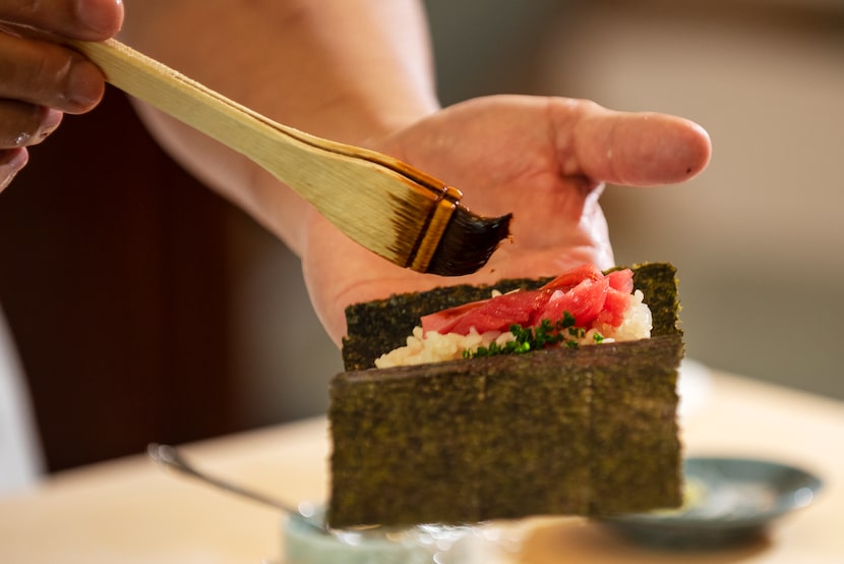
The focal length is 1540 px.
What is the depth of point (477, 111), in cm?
47.0
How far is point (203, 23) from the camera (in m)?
0.57
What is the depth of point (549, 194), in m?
0.45
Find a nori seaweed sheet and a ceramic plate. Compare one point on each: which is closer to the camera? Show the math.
Nori seaweed sheet: pixel (504, 423), depth ≈ 41.6 cm
Ceramic plate: pixel (724, 503), depth ≈ 74.1 cm
Depths: 41.6 < 74.1
Answer: nori seaweed sheet
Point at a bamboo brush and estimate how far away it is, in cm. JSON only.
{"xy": [323, 171], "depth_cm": 41.3}
